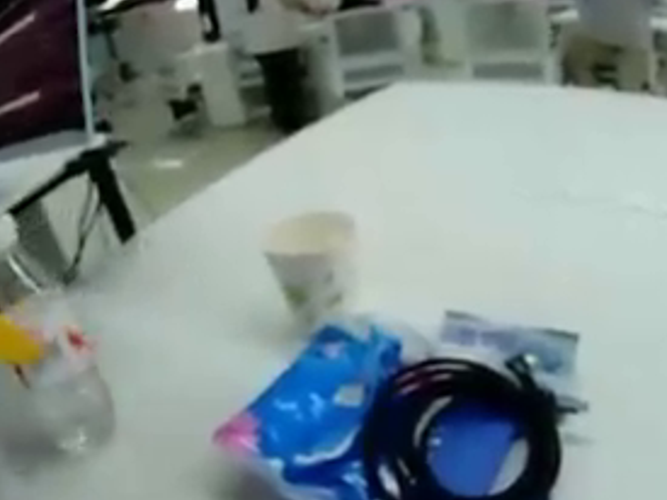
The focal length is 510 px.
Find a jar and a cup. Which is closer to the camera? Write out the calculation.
Jar: at (66, 391), depth ≈ 30.7 cm
Cup: at (309, 265), depth ≈ 35.5 cm
Comparison: 30.7 < 35.5
Closer to the camera: jar
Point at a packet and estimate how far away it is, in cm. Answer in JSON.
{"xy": [318, 413], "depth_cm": 30.6}
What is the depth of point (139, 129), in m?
4.24
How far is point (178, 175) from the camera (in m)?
3.08
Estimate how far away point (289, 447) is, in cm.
28.3
